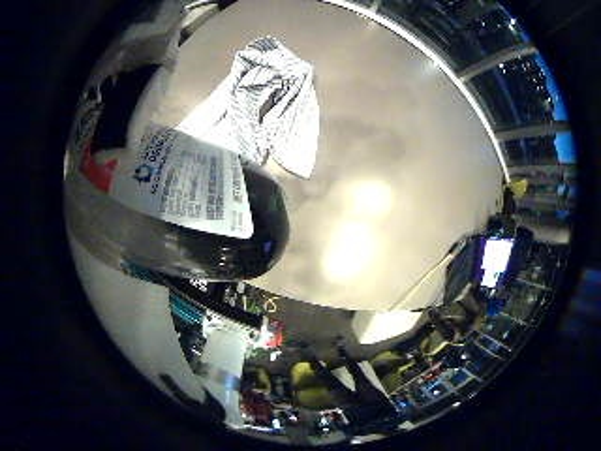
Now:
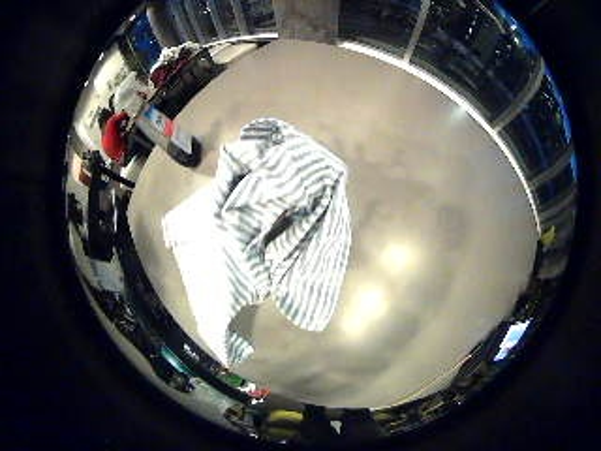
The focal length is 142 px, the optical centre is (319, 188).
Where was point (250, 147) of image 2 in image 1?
[255, 52]
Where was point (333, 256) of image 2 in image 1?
[308, 119]
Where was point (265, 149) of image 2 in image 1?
[264, 52]
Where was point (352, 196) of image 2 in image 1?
[317, 90]
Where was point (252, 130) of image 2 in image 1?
[254, 46]
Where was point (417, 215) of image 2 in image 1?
[366, 104]
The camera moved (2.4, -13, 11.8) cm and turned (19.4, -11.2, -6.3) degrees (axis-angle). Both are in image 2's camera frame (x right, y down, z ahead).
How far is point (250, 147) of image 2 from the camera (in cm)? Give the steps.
In image 1: (255, 52)
Lens distortion: too large to triangulate
Depth ≈ 13.5 cm
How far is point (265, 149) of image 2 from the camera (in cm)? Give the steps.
In image 1: (264, 52)
Lens distortion: too large to triangulate
Depth ≈ 14.4 cm
